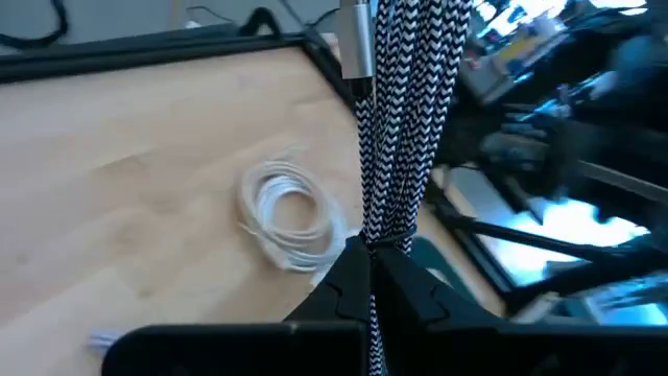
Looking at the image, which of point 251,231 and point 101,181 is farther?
point 251,231

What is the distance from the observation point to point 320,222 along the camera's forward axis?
51.7 cm

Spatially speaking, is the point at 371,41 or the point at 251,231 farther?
the point at 251,231

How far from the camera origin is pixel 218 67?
0.54 metres

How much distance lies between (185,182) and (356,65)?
374mm

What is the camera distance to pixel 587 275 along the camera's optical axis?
637mm

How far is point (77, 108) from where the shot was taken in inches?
14.55

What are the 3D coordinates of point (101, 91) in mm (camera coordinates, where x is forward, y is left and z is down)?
(398, 280, -119)

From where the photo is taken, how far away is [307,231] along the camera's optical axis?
49.2 centimetres

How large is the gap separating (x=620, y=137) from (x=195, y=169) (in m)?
0.42

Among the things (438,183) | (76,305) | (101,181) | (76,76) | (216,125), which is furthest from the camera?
(438,183)

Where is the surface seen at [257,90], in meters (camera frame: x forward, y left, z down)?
(0.577, 0.136, -0.173)

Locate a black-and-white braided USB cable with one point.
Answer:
[402, 124]

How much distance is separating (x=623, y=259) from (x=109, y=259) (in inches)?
30.69

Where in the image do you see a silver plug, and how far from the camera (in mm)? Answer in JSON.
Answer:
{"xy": [355, 47], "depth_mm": 85}

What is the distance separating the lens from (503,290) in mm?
737

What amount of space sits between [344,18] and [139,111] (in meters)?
0.42

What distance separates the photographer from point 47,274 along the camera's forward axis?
28.6cm

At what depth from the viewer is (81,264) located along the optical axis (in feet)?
1.00
